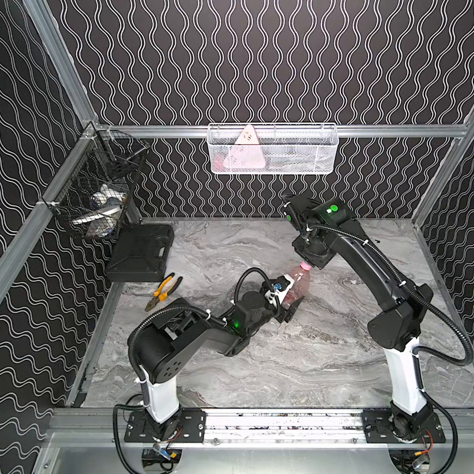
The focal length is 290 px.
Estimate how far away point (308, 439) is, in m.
0.751
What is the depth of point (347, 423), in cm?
77.1
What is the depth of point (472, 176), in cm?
94.7
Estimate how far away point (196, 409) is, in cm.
79.4
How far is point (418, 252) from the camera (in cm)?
112.6
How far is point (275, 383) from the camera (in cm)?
83.4
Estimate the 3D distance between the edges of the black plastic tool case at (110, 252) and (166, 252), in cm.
19.1
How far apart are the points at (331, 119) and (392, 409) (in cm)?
83.8
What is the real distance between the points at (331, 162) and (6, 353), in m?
0.973
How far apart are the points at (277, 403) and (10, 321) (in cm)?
66.3
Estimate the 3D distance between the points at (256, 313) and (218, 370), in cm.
26.9
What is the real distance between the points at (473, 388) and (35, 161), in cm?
129.2
